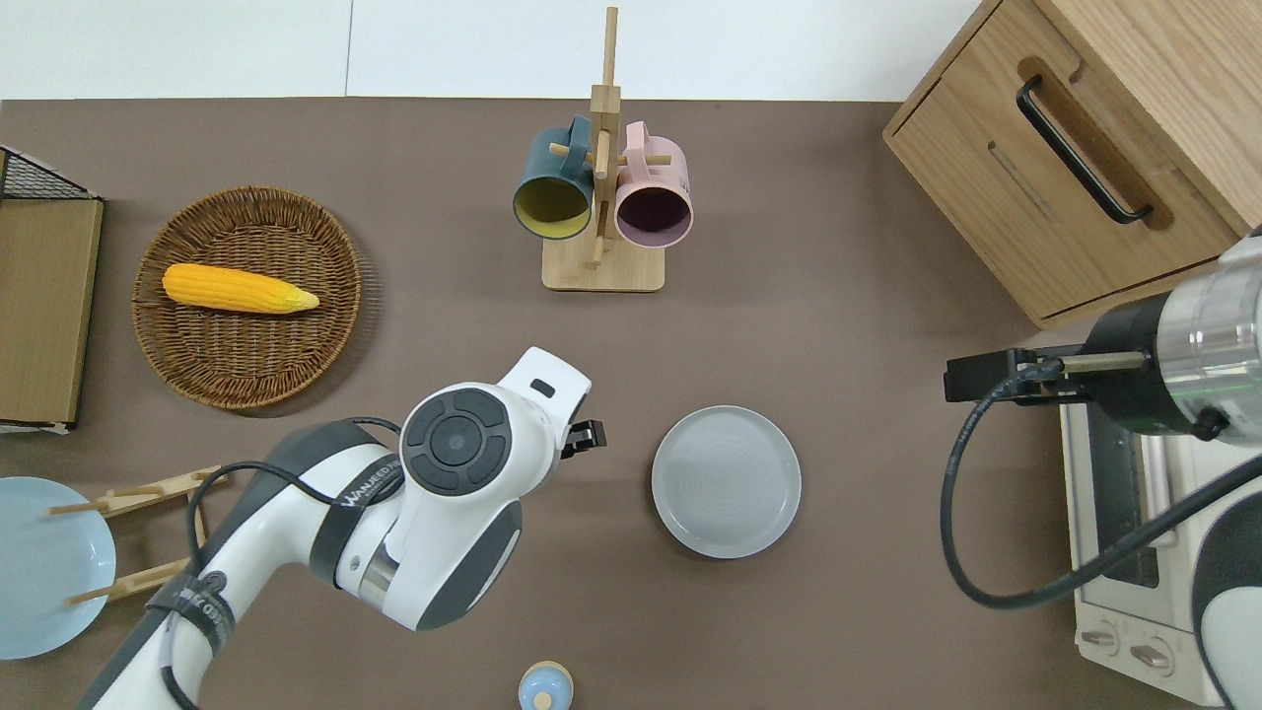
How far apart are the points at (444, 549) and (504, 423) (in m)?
0.091
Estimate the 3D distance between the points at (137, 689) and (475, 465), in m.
0.208
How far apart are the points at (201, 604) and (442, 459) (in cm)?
16.2
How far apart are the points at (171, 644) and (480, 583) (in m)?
0.175
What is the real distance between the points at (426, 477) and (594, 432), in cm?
27.3
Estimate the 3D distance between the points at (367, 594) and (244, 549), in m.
0.081
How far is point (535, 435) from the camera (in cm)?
47.7
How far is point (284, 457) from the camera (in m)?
0.460
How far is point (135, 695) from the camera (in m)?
0.362
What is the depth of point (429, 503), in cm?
42.4
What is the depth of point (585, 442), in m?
0.669
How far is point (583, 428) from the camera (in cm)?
67.1
